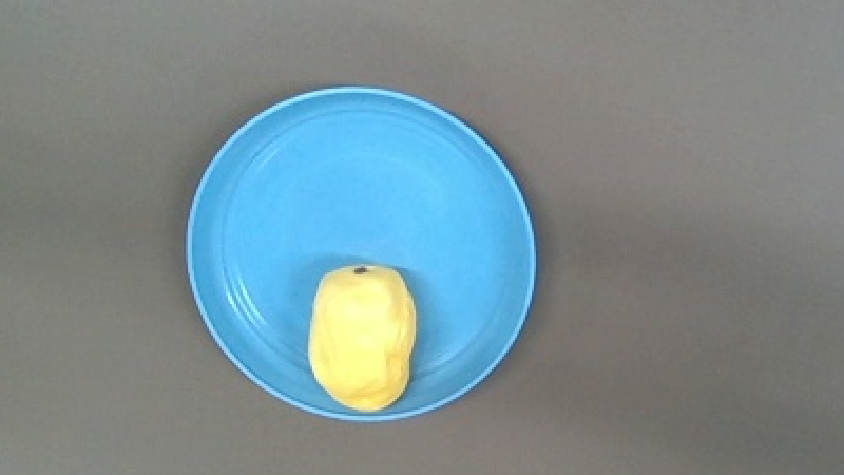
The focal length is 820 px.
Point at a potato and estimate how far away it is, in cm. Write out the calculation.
Location: (363, 338)
Opposite edges: (352, 408), (371, 266)
Size in pixels = √((371 − 352)² + (408 − 266)²) = 143 px
Real size ≈ 8.5 cm
Distance = focal length × real size / size in pixels = 820 × 8.5 / 143 = 48.7 cm
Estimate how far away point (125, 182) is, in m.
0.477
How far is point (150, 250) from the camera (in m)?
0.488
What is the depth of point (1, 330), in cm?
50.2
